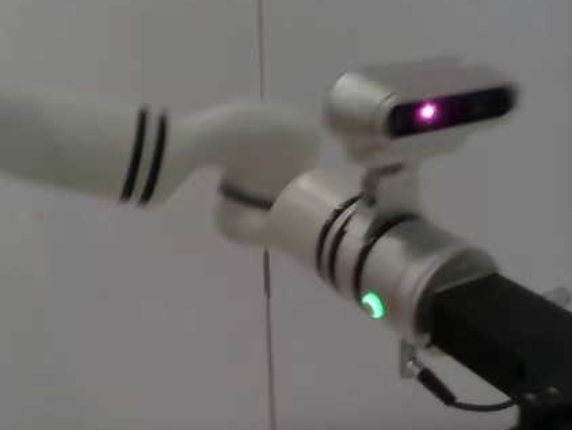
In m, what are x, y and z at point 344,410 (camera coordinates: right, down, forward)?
(0.059, 0.195, 0.826)

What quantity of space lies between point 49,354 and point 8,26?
0.301 metres

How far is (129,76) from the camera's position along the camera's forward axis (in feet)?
2.542

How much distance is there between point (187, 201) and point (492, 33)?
35.4 centimetres

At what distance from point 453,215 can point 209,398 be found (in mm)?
303

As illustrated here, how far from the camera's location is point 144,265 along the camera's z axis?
785mm

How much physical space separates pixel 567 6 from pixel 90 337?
22.91 inches

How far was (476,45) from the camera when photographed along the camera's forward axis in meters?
0.829

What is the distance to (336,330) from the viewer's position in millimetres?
820

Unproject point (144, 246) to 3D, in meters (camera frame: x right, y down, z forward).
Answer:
(-0.133, 0.029, 0.784)

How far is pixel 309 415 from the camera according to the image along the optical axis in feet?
2.690

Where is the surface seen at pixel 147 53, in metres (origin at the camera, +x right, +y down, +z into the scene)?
(-0.130, -0.152, 0.776)

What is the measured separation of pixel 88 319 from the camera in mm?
778

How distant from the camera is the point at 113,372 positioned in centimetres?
78.4

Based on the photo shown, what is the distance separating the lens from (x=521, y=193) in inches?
33.24

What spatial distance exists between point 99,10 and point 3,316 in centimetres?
29.4

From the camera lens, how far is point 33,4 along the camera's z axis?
758 millimetres

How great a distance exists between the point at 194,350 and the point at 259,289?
8.4 cm
